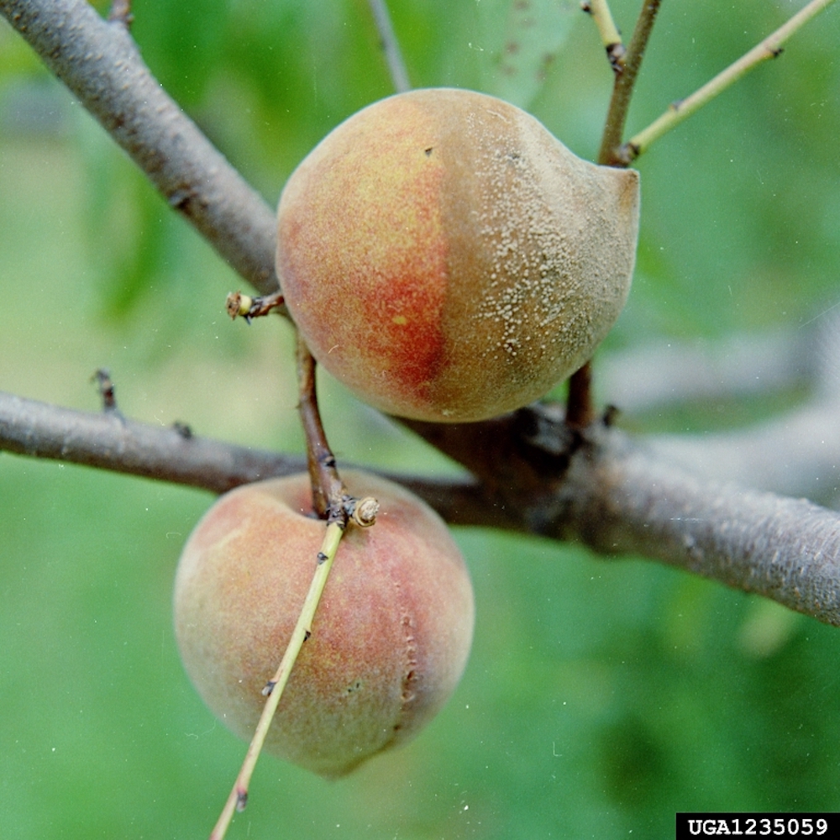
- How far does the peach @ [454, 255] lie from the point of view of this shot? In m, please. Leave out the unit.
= 0.239
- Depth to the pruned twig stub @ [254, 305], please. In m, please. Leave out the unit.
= 0.263
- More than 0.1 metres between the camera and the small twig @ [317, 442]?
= Yes.
